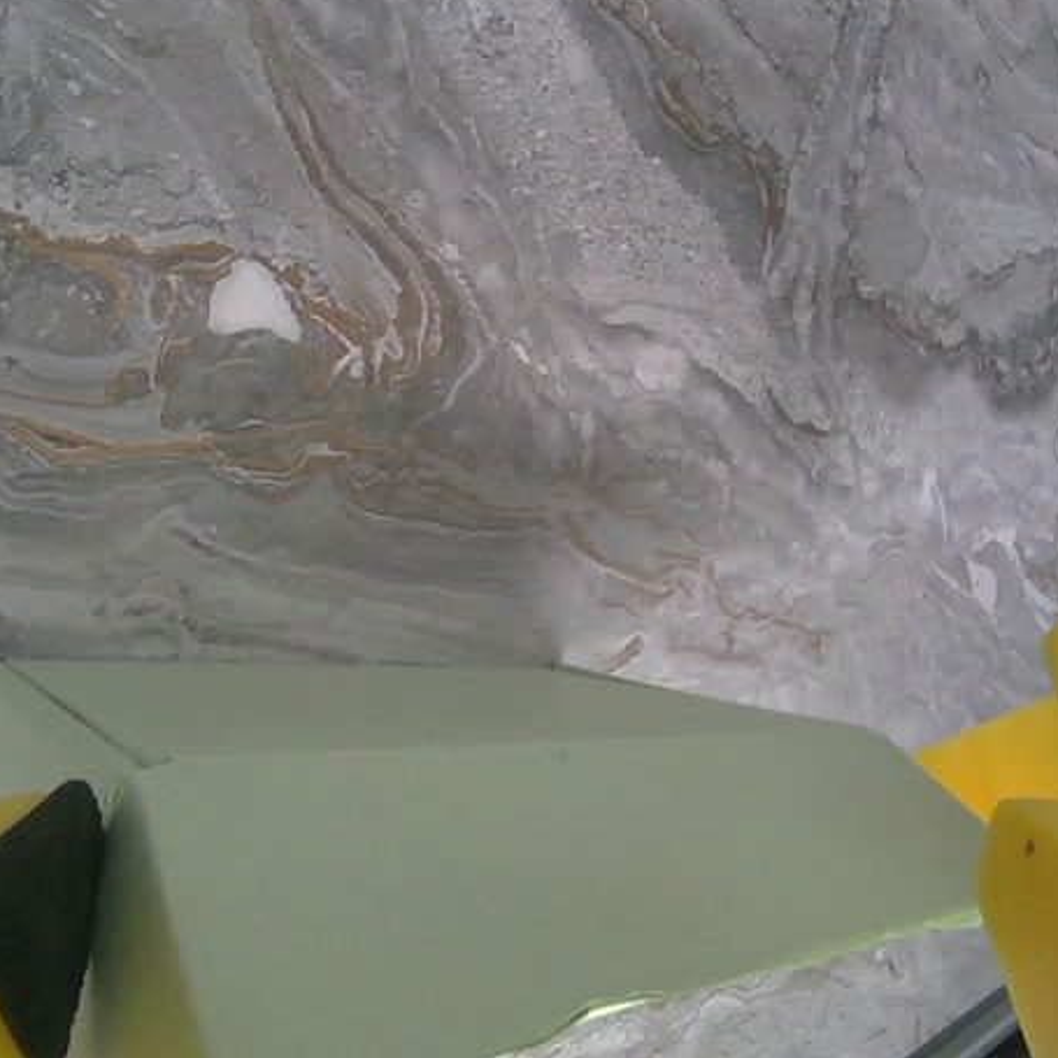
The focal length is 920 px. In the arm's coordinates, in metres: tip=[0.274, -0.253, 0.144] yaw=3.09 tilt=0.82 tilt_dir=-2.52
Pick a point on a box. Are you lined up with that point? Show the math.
Box: at (515, 880)
Spot straight below the gripper: (453, 813)
Error right in the picture ~ 0.004 m
Error up in the picture ~ -0.007 m
Picture right, in the arm's axes = (cos(yaw), sin(yaw)) = (cos(3.09), sin(3.09)) = (-0.999, 0.052)
Picture up, in the arm's axes = (-sin(yaw), cos(yaw)) = (-0.052, -0.999)
Move = error right * picture right + error up * picture up = 0.004 * (-0.999, 0.052) + (-0.007) * (-0.052, -0.999) = (-0.004, 0.007) m
New position = tip + move = (0.274, -0.253) + (-0.004, 0.007) = (0.270, -0.246) m
Distance to move = sqrt((-0.004)**2 + 0.007**2) = 0.008 m
Lined up (within 0.02 m)? 0.008 < 0.02, so yes
